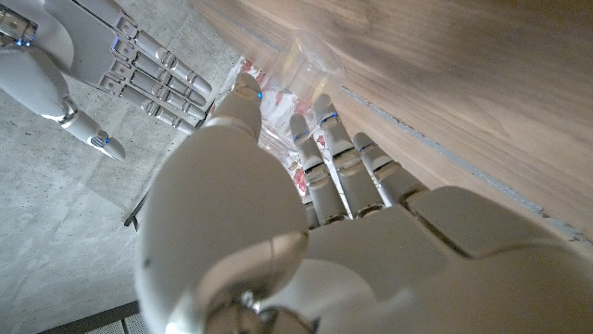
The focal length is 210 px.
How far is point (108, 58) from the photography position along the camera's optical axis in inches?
8.94

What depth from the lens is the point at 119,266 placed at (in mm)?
1071

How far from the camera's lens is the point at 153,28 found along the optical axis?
0.613m

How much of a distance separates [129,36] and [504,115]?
34.4cm

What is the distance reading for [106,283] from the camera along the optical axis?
1077mm

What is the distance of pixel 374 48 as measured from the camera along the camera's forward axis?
0.158 meters

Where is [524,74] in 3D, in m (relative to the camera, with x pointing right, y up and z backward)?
(0.106, 0.041, -0.094)

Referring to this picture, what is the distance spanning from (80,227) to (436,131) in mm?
1182

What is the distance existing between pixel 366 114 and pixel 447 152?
4.46 inches

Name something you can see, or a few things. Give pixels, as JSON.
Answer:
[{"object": "bottle", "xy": [301, 63]}]

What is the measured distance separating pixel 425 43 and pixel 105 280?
4.997 feet

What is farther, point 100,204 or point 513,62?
point 100,204

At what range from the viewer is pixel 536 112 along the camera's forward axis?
10.5 centimetres

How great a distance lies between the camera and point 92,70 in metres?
0.221

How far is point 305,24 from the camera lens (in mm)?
206

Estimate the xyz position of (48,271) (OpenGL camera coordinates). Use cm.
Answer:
(-99.0, -36.9, -84.0)

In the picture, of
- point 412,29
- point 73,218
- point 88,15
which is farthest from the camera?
point 73,218

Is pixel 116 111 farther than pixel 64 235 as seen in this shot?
No
